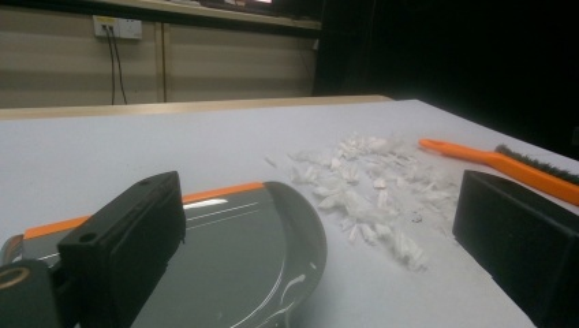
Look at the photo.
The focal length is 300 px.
[INFO] lens-to-pan at pixel (232,245) distance (inches): 8.5
[INFO] the spot at pixel (124,175) range from camera (inches): 10.7
[INFO] camera range to the spot at pixel (535,182) (inches): 14.7
[INFO] camera range gap the spot at pixel (250,190) over the spot at pixel (100,252) (inches): 8.5
[INFO] real distance the spot at pixel (124,175) to the spot at pixel (250,190) (inches): 4.6
[INFO] est. distance the pan at pixel (232,245) to the spot at pixel (535,182) (inches): 15.3
[INFO] measured depth of the spot at pixel (399,163) (inches): 15.2
